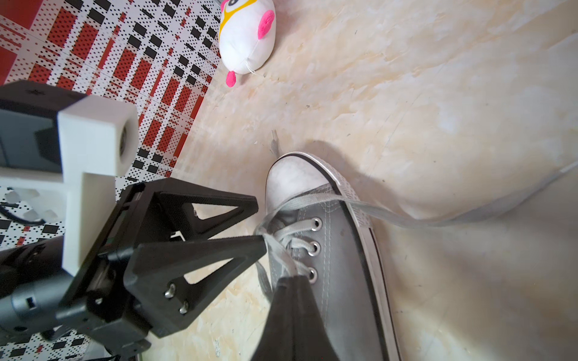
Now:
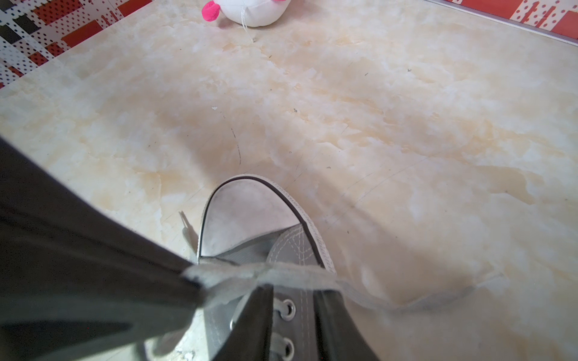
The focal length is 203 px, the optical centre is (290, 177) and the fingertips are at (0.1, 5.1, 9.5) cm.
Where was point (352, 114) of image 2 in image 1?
[355, 76]
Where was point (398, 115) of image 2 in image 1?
[398, 46]
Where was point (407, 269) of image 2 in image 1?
[458, 186]
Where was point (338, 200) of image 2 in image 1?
[365, 158]
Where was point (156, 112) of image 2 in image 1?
[226, 167]
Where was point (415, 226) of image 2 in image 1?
[454, 140]
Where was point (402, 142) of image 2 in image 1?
[412, 66]
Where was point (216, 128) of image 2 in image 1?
[261, 156]
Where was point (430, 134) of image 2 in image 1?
[441, 38]
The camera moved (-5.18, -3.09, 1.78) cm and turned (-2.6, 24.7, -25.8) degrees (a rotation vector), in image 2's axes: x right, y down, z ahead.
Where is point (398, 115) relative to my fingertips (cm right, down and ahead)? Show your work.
Same point in image 1: (398, 46)
Lens distortion: small
Without the rotation = (398, 46) rotated by (2.6, -24.7, 25.8) degrees = (345, 90)
Disparity in x = 345 - 398 = -53 px
Pixels from centre = 345 - 290 = 55 px
Depth = (focal length * move right - pixels from centre * move ahead) / disparity = (203 * (-5.18) - 55 * 1.78) / (-53) = (-1051.54 - 97.9) / (-53) = -1149.44 / (-53) = 21.7 cm
Right of the camera: about 11.5 cm
Down from the camera: about -6.1 cm
From the fingertips = (right, down, depth) - fingertips = (11.5, -6.1, 21.7) - (0.1, 5.1, 9.5) = (11.4, -11.2, 12.2) cm
Between the fingers? no
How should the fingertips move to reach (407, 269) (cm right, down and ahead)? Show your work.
Same point in image 1: (458, 186)
Lens distortion: small
Without the rotation = (458, 186) rotated by (2.6, -24.7, 25.8) degrees = (332, 217)
Disparity in x = 332 - 407 = -75 px
Pixels from centre = 332 - 290 = 42 px
Depth = (focal length * move right - pixels from centre * move ahead) / disparity = (203 * (-5.18) - 42 * 1.78) / (-75) = (-1051.54 - 74.76) / (-75) = -1126.3 / (-75) = 15.0 cm
Right of the camera: about 8.7 cm
Down from the camera: about 6.3 cm
From the fingertips = (right, down, depth) - fingertips = (8.7, 6.3, 15.0) - (0.1, 5.1, 9.5) = (8.6, 1.2, 5.5) cm
Between the fingers? no
